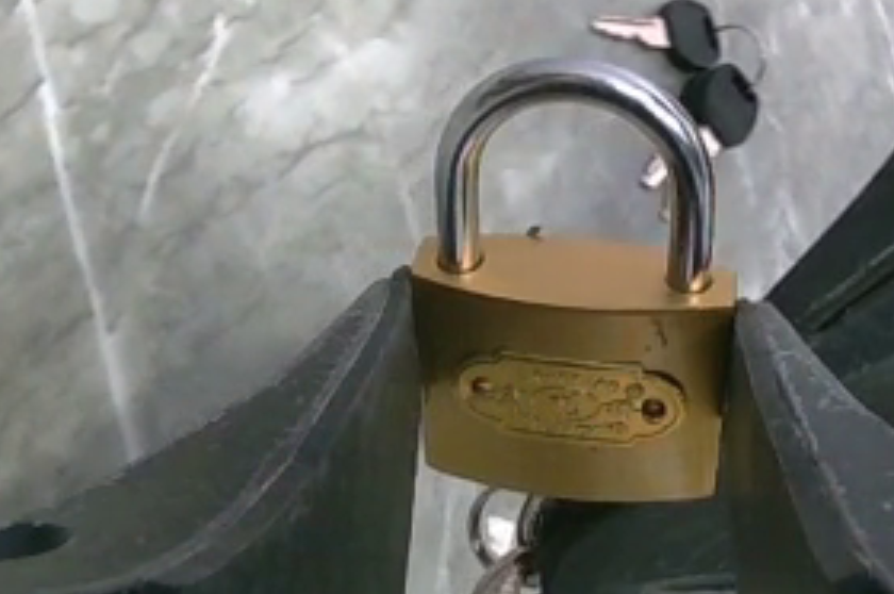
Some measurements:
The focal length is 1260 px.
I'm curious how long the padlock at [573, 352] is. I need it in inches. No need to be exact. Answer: 2
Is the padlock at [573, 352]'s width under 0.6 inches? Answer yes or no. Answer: no
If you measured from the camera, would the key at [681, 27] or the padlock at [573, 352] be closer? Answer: padlock
